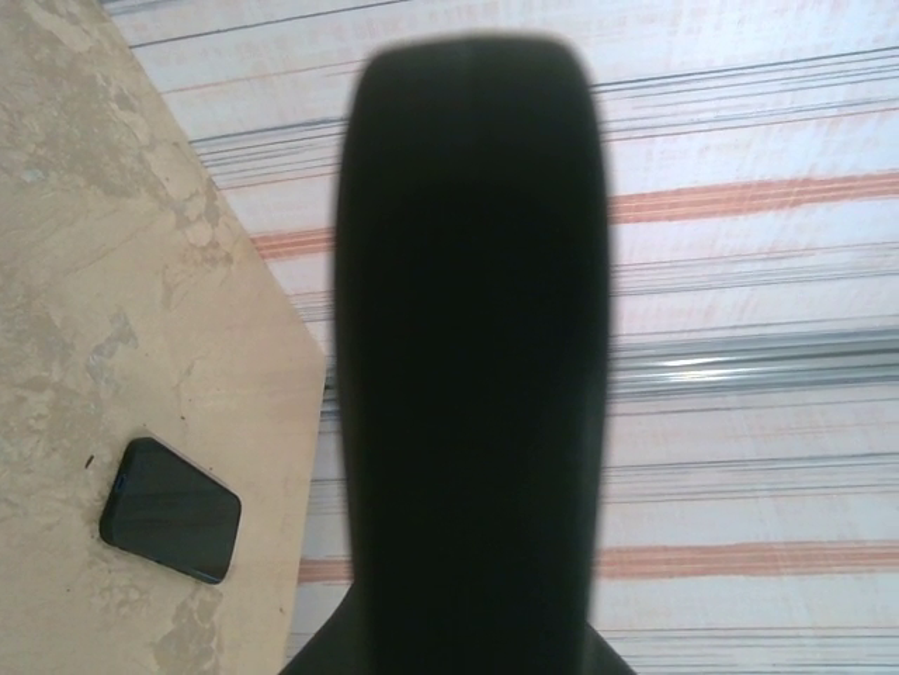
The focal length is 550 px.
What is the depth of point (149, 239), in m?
0.42
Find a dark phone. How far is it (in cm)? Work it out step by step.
Location: (170, 513)
Edges: (156, 561), (193, 467)
Apparent span = sqrt((193 - 156)**2 + (561 - 467)**2) = 101 px
Physical span ~ 7.2 cm
Distance from the camera = focal length * physical span / apparent span = 550 * 7.2 / 101 = 39.2 cm
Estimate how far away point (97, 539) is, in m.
0.34
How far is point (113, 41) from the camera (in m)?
0.39
